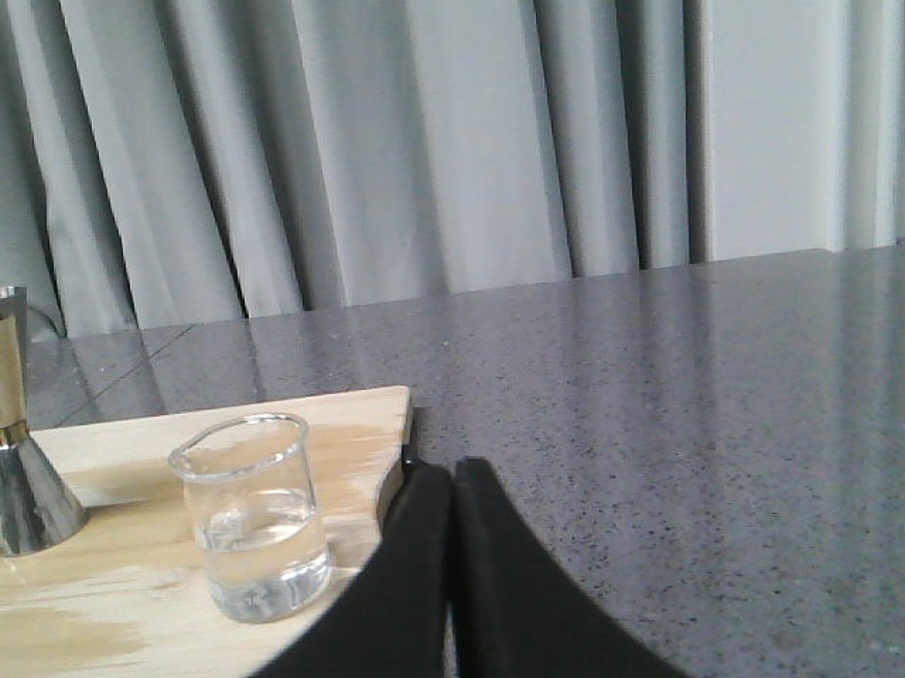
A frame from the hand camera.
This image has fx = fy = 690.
[INFO] fingertip approach distance the jigger (m): 0.171
[INFO] pre-approach fingertip alignment for the jigger (m): left by 0.187, down by 0.122
